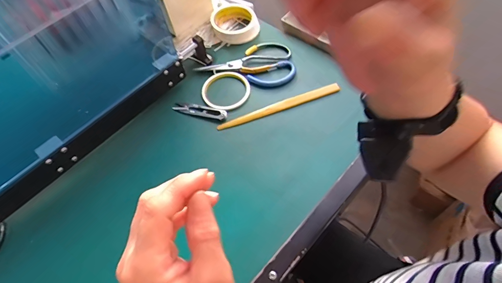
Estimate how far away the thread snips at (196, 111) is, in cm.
57.6
